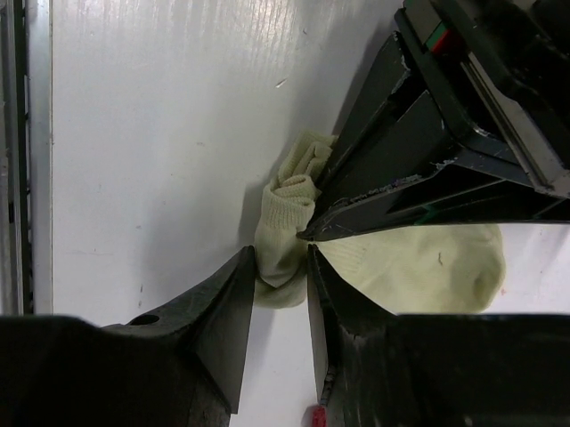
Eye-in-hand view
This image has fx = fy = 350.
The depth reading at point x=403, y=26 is 4.2 in.
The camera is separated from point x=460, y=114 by 3.1 in.
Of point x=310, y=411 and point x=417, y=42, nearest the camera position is point x=417, y=42.
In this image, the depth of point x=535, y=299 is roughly 9.4 in.
